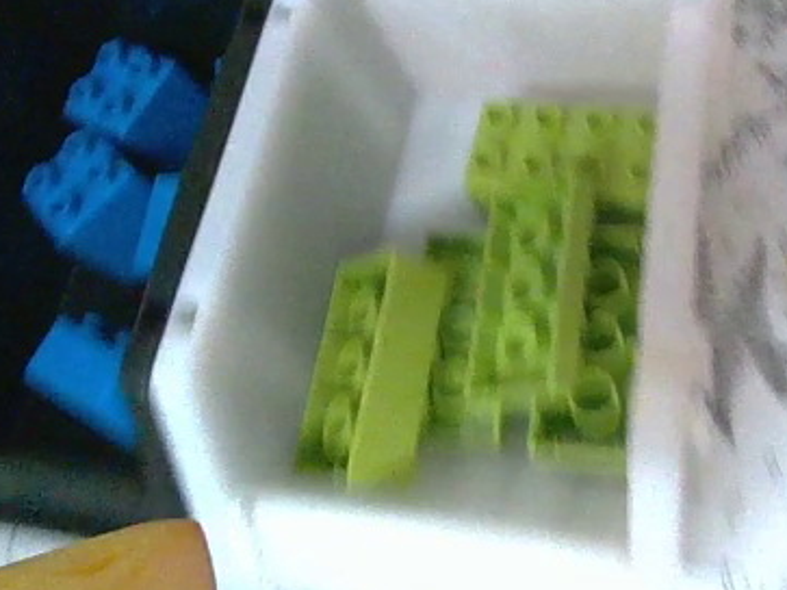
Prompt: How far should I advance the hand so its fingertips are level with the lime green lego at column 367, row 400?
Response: ~4.4 inches.

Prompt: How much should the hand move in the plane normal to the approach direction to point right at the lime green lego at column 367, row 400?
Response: Left by 1.5 inches / down by 2.3 inches.

